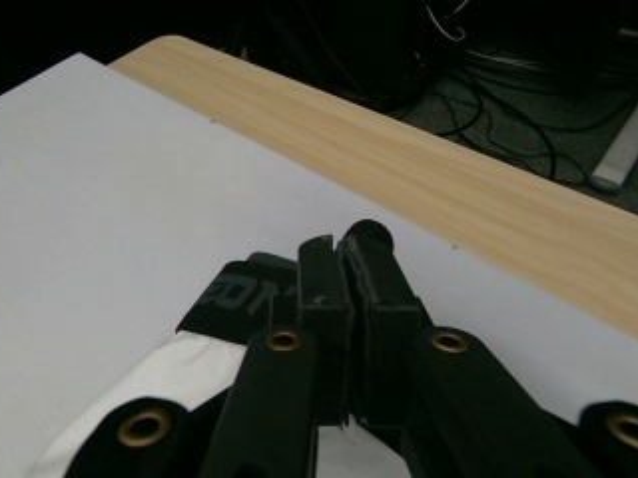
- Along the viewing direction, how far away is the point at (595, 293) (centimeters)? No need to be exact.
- 24 cm or so.
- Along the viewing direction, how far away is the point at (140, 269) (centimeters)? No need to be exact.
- 24 cm or so.
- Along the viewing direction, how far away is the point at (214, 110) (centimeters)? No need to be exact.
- 37 cm or so.
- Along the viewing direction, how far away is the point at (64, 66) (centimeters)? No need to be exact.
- 40 cm or so.
